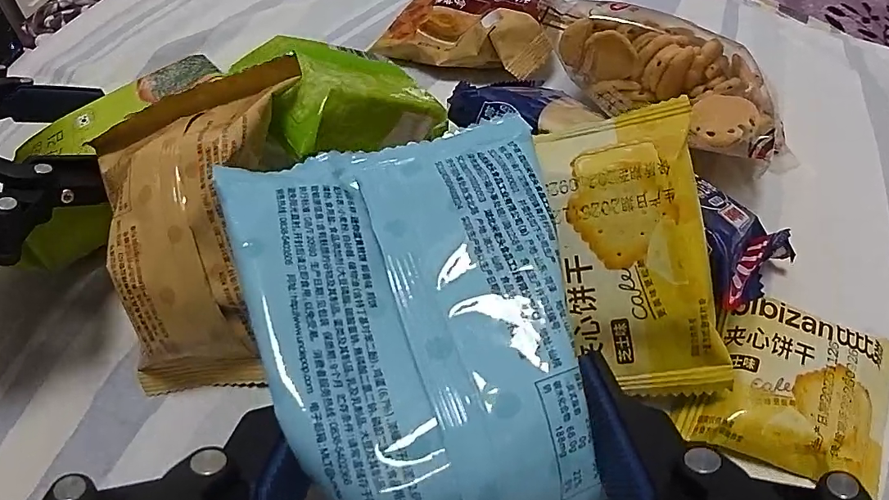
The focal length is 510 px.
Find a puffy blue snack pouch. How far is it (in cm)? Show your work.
Location: (400, 278)
Edge pixels: (268, 377), (566, 311)
Span in pixels = sqrt((566 - 268)^2 + (377 - 311)^2) = 305 px
True span: about 5.9 cm
Depth = focal length * true span / span in pixels = 510 * 5.9 / 305 = 9.9 cm
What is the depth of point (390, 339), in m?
0.09
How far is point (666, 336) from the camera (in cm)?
11.2
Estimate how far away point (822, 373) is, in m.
0.11
